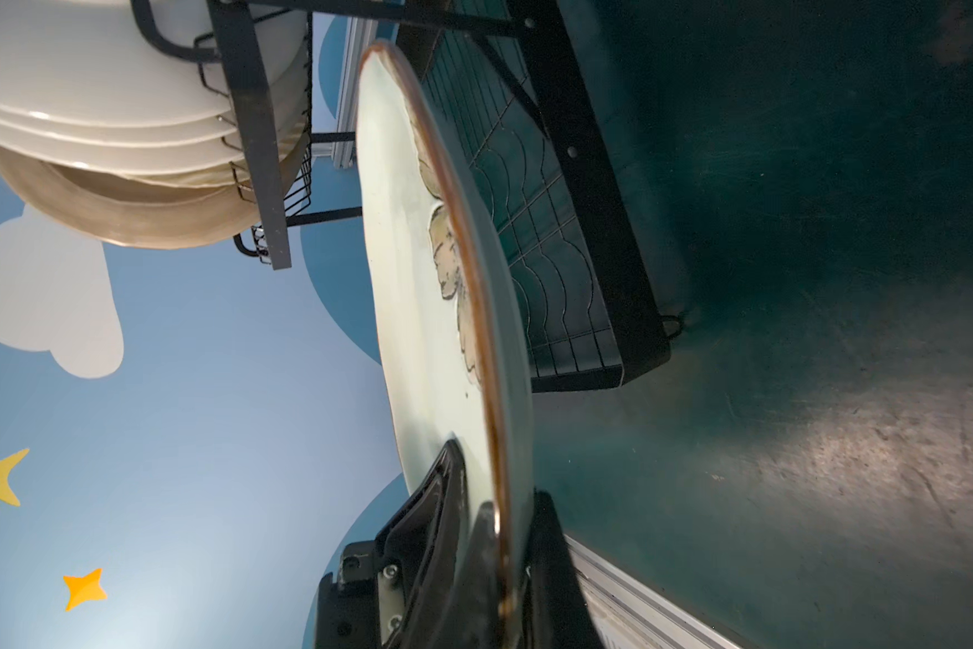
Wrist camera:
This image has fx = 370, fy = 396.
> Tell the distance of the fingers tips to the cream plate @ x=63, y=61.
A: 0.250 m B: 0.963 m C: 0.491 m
A
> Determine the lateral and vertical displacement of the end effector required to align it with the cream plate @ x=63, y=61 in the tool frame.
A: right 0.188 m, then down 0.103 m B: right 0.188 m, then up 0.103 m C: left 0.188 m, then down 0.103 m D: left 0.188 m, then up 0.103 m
D
